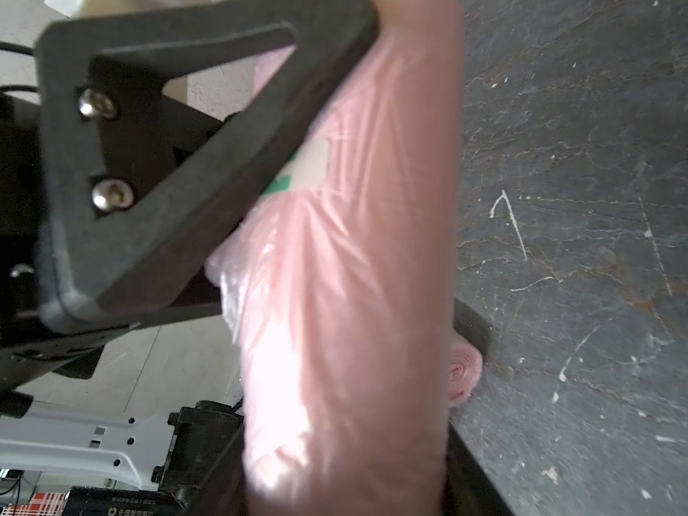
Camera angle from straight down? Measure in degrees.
64
